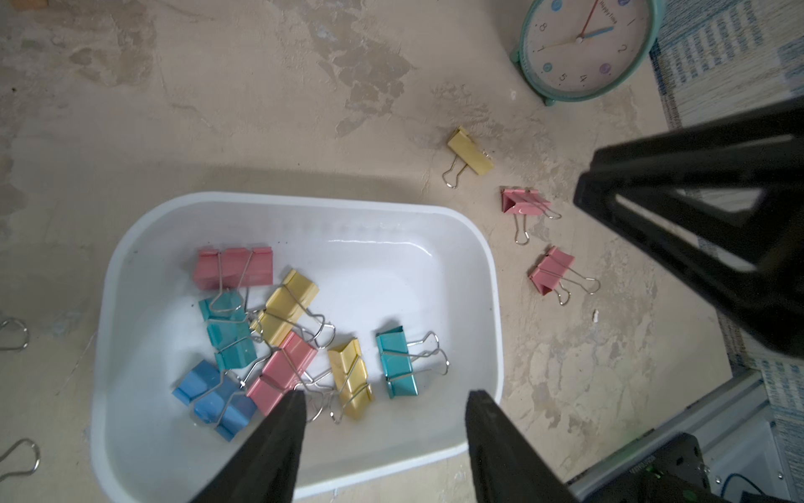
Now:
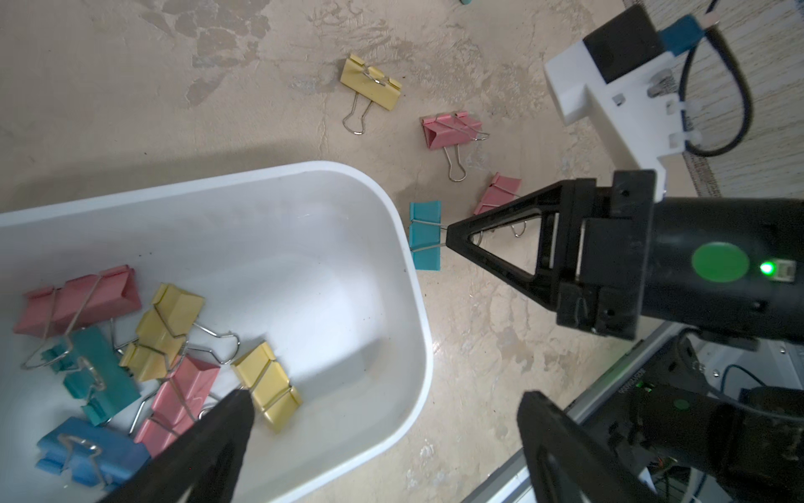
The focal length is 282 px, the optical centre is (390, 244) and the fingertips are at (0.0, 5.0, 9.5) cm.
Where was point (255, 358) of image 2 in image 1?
[349, 350]
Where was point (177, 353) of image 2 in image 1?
[291, 329]
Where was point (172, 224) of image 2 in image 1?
[318, 225]
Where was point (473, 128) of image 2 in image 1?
[541, 205]
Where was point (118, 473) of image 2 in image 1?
[232, 416]
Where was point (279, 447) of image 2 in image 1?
[352, 433]
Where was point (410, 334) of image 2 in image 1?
[478, 366]
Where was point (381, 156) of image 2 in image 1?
[466, 209]
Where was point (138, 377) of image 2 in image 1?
[267, 341]
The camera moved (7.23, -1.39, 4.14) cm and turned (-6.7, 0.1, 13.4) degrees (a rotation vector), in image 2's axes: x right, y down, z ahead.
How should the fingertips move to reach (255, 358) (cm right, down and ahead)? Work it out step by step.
In image 1: (349, 350)
Lens distortion: small
Corrected for the turn = (349, 350) rotated by (6.7, -0.1, -13.4) degrees = (371, 320)
Disparity in x = 371 − 255 = 116 px
Pixels from centre = 371 − 390 = -19 px
Depth = (focal length × move right − pixels from centre × move ahead) / disparity = (282 × 7.23 − (-19) × 4.14) / 116 = (2038.86 − (-78.66)) / 116 = 2117.52 / 116 = 18.3 cm
Right of the camera ≈ -8.7 cm
Down from the camera ≈ 6.9 cm
Offset = (right, down, depth) − fingertips = (-8.7, 6.9, 18.3) − (0.0, 5.0, 9.5) = (-8.7, 1.9, 8.8) cm
Would closing now pinch that exact spot? no
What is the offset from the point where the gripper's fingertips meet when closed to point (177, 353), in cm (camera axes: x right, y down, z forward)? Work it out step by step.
In image 1: (291, 329)
Lens distortion: small
Corrected for the turn = (291, 329) rotated by (6.7, -0.1, -13.4) degrees = (312, 314)
Disparity in x = 312 − 177 = 135 px
Pixels from centre = 312 − 390 = -78 px
Depth = (focal length × move right − pixels from centre × move ahead) / disparity = (282 × 7.23 − (-78) × 4.14) / 135 = (2038.86 − (-322.92)) / 135 = 2361.78 / 135 = 17.5 cm
Right of the camera ≈ -13.2 cm
Down from the camera ≈ 6.4 cm
Offset = (right, down, depth) − fingertips = (-13.2, 6.4, 17.5) − (0.0, 5.0, 9.5) = (-13.2, 1.4, 8.0) cm
Would closing now pinch that exact spot? no
